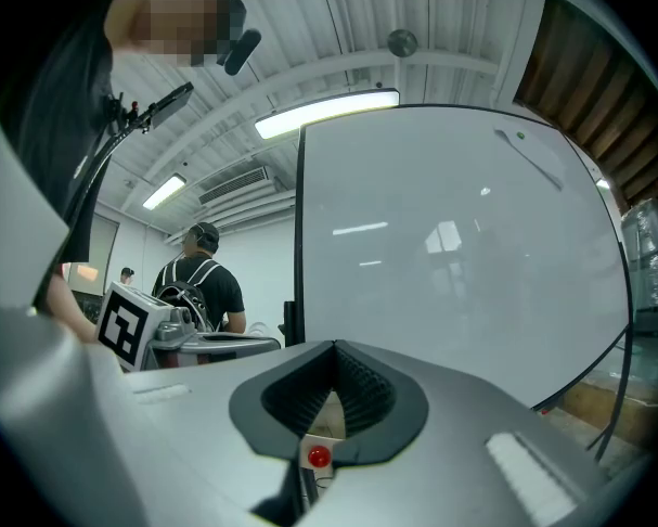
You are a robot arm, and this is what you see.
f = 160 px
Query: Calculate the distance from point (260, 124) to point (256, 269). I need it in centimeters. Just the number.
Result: 211.3
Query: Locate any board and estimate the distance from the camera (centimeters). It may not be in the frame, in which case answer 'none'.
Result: (463, 234), 27.0 centimeters
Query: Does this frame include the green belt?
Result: No.
